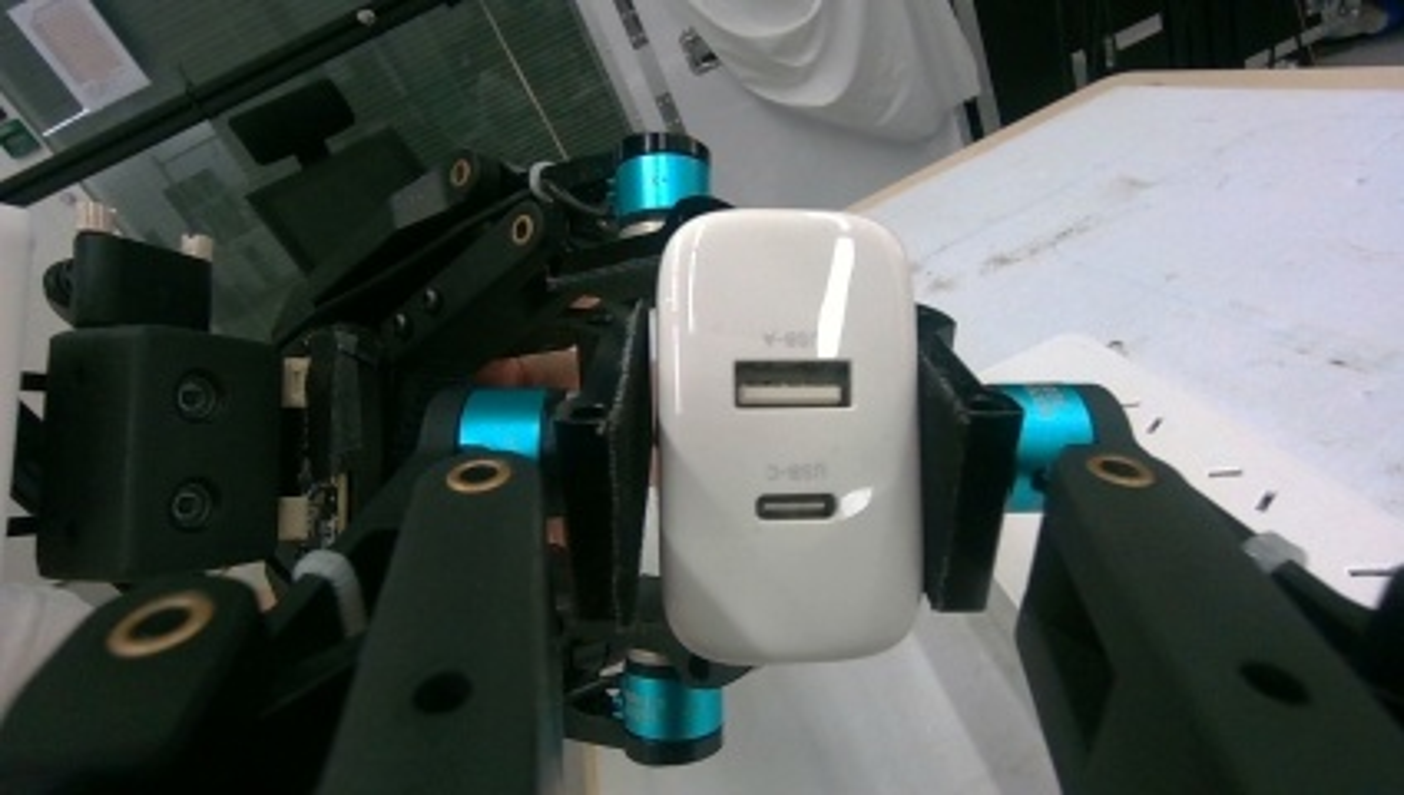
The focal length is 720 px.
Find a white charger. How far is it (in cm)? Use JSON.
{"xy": [786, 309], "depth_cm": 9.2}
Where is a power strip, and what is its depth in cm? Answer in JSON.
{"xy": [1266, 488], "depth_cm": 18.8}
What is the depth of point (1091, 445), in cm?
7.9
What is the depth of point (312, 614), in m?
0.064
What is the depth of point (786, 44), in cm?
162.4
